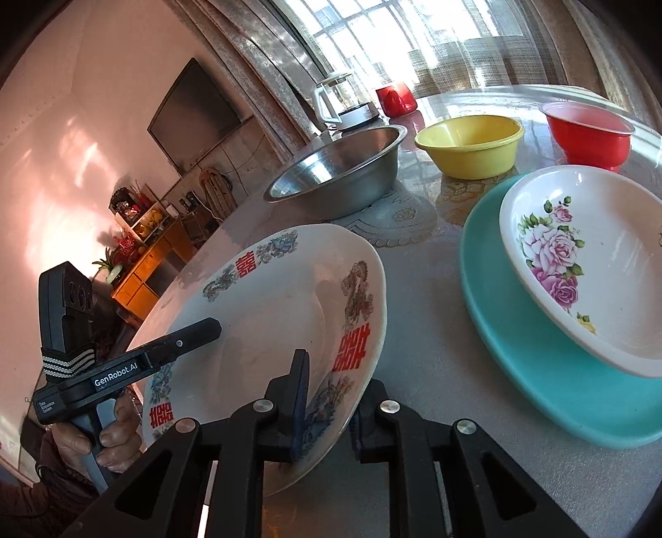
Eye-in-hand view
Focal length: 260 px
Order the spot at (361, 431) and the spot at (241, 196) by distance to the camera: which is closest?
A. the spot at (241, 196)
B. the spot at (361, 431)
B
I need to know: is the spot at (205, 306) over 10 cm from the camera?
A. No
B. Yes
B
Does the spot at (389, 304) or the spot at (309, 420) sit farther from the camera?
A. the spot at (309, 420)
B. the spot at (389, 304)
B
Estimate the camera's range to the spot at (302, 471).
A. 3.5 cm
B. 7.0 cm
C. 27.1 cm
D. 13.8 cm
B
what is distance of the spot at (283, 392) to the camera
A. 8.9 cm
B. 4.0 cm
A
